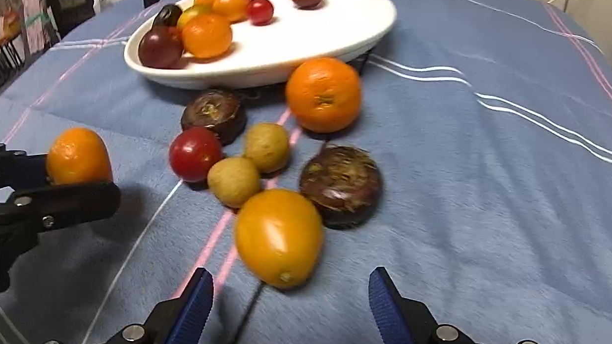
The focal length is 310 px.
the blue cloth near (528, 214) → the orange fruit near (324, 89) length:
13.9 cm
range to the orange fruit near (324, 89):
15.9 cm
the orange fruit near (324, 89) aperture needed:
4.3 cm
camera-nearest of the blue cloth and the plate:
The blue cloth
